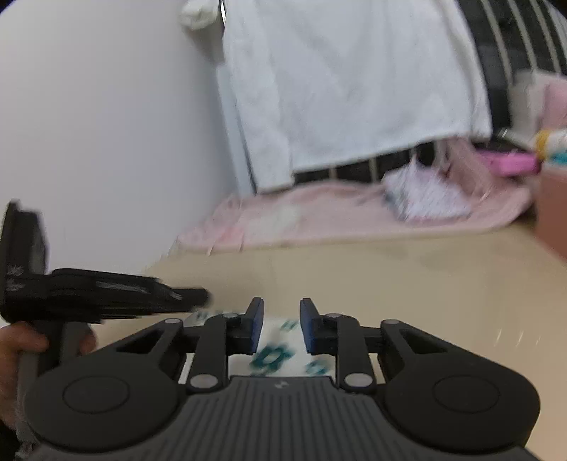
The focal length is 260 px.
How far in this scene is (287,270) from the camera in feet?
1.44

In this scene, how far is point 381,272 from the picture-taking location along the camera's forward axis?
14.38 inches

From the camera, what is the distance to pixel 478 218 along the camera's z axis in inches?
17.27

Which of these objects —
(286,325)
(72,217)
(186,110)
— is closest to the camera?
(286,325)

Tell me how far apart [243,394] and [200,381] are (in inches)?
0.47

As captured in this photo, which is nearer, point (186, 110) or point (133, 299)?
point (133, 299)

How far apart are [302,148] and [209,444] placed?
788 millimetres

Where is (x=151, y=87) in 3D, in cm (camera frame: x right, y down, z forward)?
(-38.8, -45.7, 60.5)

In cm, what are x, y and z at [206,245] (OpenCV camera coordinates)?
(-19.2, 0.5, 63.1)

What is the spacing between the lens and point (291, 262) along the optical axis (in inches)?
18.39

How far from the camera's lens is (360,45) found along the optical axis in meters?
0.57

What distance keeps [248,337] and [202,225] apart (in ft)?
2.35

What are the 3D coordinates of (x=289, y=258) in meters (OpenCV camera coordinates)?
(0.009, 0.027, 0.484)

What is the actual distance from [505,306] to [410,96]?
584mm

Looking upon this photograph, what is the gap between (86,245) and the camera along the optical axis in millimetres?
454

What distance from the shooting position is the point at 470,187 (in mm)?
536

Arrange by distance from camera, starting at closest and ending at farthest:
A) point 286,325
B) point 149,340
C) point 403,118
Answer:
1. point 149,340
2. point 286,325
3. point 403,118

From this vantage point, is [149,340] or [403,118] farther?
[403,118]

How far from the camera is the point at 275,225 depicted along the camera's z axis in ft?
2.04

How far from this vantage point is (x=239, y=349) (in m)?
0.09

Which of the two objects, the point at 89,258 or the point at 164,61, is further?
the point at 164,61

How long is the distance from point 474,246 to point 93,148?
79.8cm

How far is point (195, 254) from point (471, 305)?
56.9 centimetres
